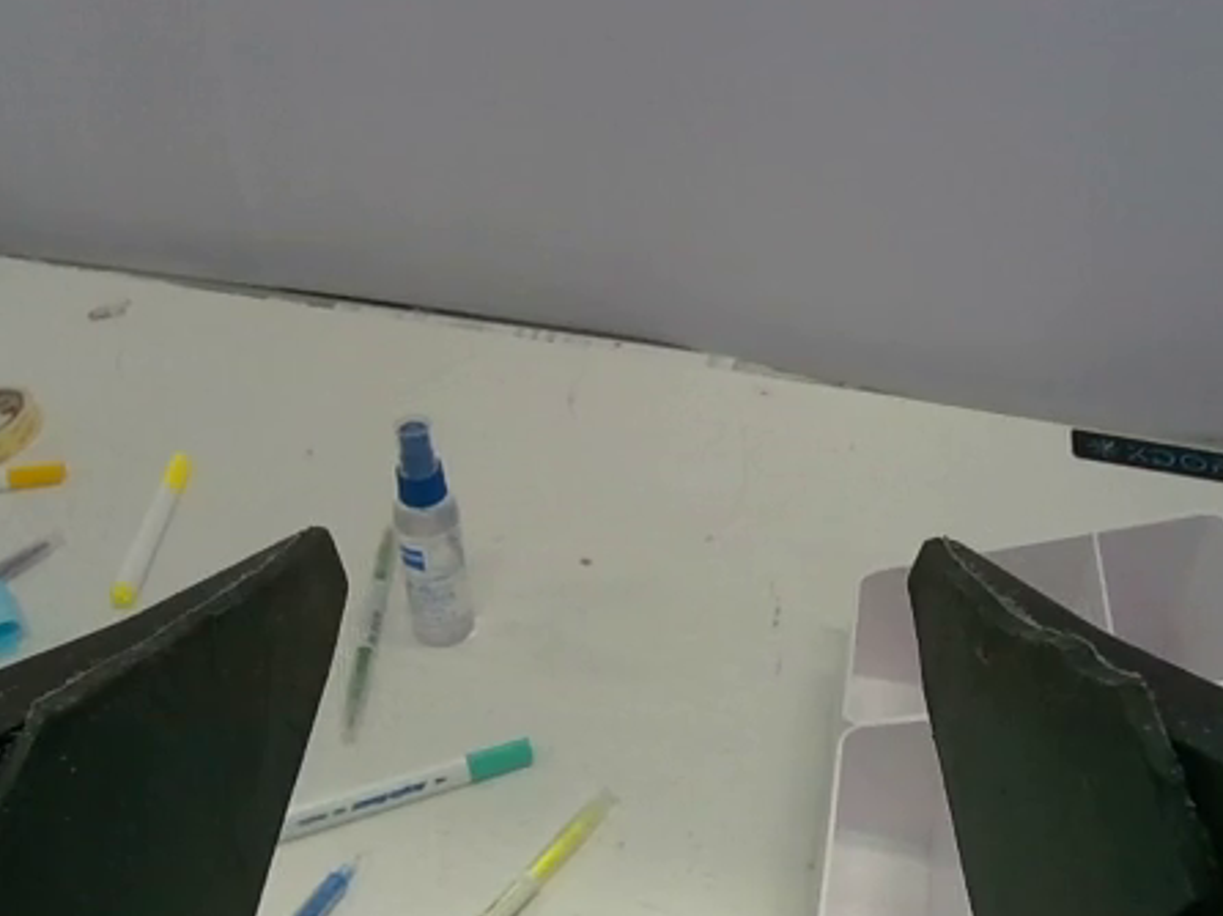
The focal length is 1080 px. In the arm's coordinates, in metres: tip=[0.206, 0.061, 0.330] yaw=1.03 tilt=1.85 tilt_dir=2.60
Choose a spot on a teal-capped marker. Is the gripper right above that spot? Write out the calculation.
Teal-capped marker: pixel (483, 763)
Where the gripper would land: below the image
Error right in the image ~ -0.079 m
Error up in the image ~ 0.205 m
Image right, in the arm's axes = (cos(yaw), sin(yaw)) = (cos(1.03), sin(1.03)) = (0.515, 0.857)
Image up, in the arm's axes = (-sin(yaw), cos(yaw)) = (-0.857, 0.515)
Move = error right * image right + error up * image up = -0.079 * (0.515, 0.857) + 0.205 * (-0.857, 0.515) = (-0.216, 0.038) m
New position = tip + move = (0.206, 0.061) + (-0.216, 0.038) = (-0.010, 0.099) m
Length of the move = sqrt((-0.216)**2 + 0.038**2) = 0.219 m
Lined up (within 0.02 m)? 0.219 >= 0.02, so no
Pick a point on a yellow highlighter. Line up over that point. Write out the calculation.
Yellow highlighter: pixel (579, 826)
Where the gripper would land: below the image
Error right in the image ~ -0.033 m
Error up in the image ~ 0.176 m
Image right, in the arm's axes = (cos(yaw), sin(yaw)) = (cos(1.03), sin(1.03)) = (0.515, 0.857)
Image up, in the arm's axes = (-sin(yaw), cos(yaw)) = (-0.857, 0.515)
Move = error right * image right + error up * image up = -0.033 * (0.515, 0.857) + 0.176 * (-0.857, 0.515) = (-0.168, 0.062) m
New position = tip + move = (0.206, 0.061) + (-0.168, 0.062) = (0.038, 0.123) m
Length of the move = sqrt((-0.168)**2 + 0.062**2) = 0.179 m
Already lined up (within 0.02 m)? 0.179 >= 0.02, so no
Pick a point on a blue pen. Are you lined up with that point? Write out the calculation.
Blue pen: pixel (330, 892)
Where the gripper would land: below the image
Error right in the image ~ -0.134 m
Error up in the image ~ 0.142 m
Image right, in the arm's axes = (cos(yaw), sin(yaw)) = (cos(1.03), sin(1.03)) = (0.515, 0.857)
Image up, in the arm's axes = (-sin(yaw), cos(yaw)) = (-0.857, 0.515)
Move = error right * image right + error up * image up = -0.134 * (0.515, 0.857) + 0.142 * (-0.857, 0.515) = (-0.191, -0.042) m
New position = tip + move = (0.206, 0.061) + (-0.191, -0.042) = (0.015, 0.019) m
Length of the move = sqrt((-0.191)**2 + (-0.042)**2) = 0.196 m
Lined up (within 0.02 m)? 0.196 >= 0.02, so no
